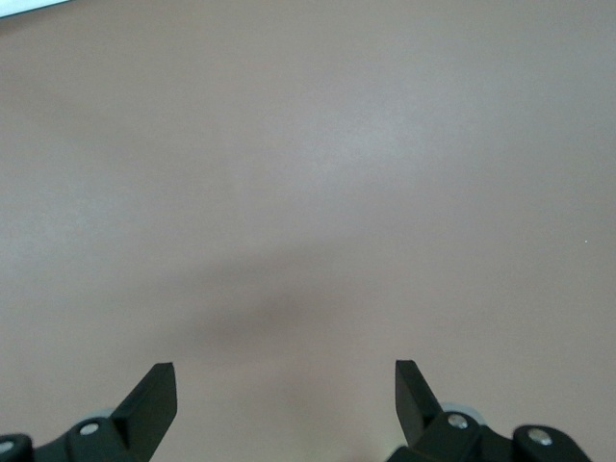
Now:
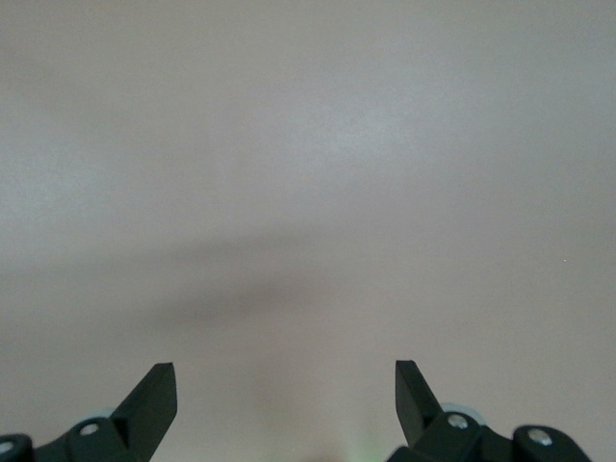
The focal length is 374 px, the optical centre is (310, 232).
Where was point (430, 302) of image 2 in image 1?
[452, 295]
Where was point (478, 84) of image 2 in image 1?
[481, 76]
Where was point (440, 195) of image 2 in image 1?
[452, 188]
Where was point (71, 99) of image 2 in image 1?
[93, 126]
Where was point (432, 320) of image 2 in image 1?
[456, 312]
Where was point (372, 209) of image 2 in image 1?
[387, 206]
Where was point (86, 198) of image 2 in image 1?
[111, 218]
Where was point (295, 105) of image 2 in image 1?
[304, 112]
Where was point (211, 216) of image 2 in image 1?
[230, 225]
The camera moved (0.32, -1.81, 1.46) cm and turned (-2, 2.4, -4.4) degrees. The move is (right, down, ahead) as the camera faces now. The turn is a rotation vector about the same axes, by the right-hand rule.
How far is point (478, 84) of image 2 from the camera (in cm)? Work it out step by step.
In image 1: (481, 76)
Lens distortion: small
With the camera's turn undone = (481, 76) rotated by (2, -2.4, 4.4) degrees = (477, 77)
Parallax in y = 77 - 84 = -7 px, too small to triangulate
Estimated depth ≈ 59.5 cm
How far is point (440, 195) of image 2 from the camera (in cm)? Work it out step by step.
In image 1: (452, 188)
Lens distortion: small
With the camera's turn undone = (452, 188) rotated by (2, -2.4, 4.4) degrees = (438, 186)
Parallax in y = 186 - 195 = -9 px, too small to triangulate
Estimated depth ≈ 62.3 cm
